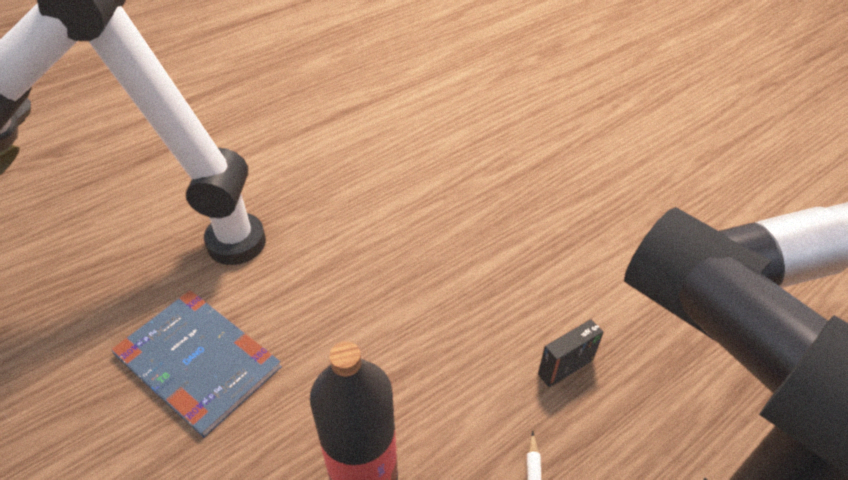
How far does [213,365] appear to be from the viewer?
962 millimetres

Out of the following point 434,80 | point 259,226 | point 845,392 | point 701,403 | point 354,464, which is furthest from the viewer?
point 434,80

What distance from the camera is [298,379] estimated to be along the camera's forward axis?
0.965m

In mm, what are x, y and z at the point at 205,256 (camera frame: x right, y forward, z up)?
(-379, 1127, -29)

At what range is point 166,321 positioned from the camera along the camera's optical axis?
1.015m

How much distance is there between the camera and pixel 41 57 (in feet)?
2.663

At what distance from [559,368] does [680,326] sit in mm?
242

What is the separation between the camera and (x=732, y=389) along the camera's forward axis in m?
0.956

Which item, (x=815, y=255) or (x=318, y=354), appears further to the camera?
(x=318, y=354)

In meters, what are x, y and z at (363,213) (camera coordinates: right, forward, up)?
(-0.112, 1.199, 0.049)

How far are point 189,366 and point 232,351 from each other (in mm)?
64

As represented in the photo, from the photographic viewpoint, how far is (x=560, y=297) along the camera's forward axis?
1.069 metres

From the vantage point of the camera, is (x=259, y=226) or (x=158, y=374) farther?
(x=259, y=226)

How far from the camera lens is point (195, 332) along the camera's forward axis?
1002 millimetres

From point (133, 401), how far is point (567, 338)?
63.1 centimetres

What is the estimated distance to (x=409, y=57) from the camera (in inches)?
61.19

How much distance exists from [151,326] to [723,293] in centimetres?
81.8
